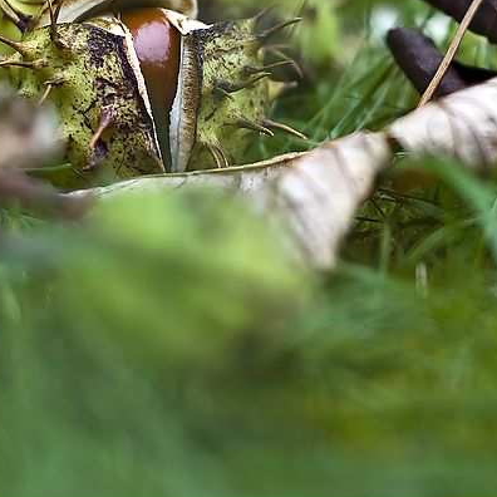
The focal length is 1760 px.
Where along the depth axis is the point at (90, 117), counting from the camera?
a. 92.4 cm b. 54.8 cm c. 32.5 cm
c
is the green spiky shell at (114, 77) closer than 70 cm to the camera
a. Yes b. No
a
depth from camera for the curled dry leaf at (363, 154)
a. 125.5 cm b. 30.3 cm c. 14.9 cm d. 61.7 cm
b
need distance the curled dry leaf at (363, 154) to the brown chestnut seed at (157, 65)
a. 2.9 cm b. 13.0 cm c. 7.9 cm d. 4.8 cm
d
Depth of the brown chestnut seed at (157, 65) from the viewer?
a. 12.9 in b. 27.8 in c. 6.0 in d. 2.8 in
a
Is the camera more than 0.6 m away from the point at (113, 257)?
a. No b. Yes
a
